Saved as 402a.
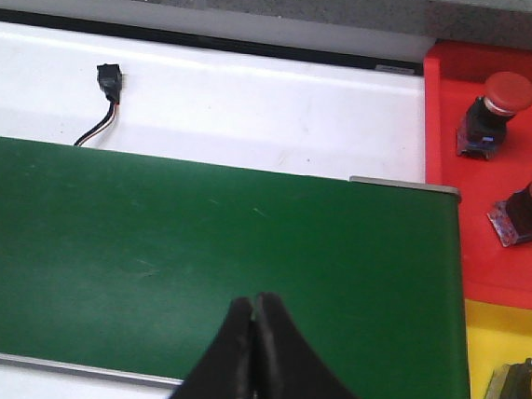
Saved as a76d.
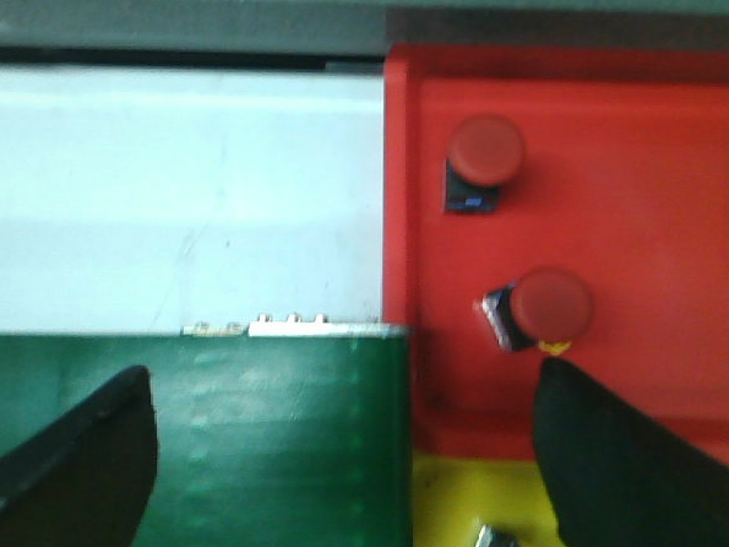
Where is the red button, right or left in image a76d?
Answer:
right
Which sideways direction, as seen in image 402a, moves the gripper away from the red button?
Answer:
left
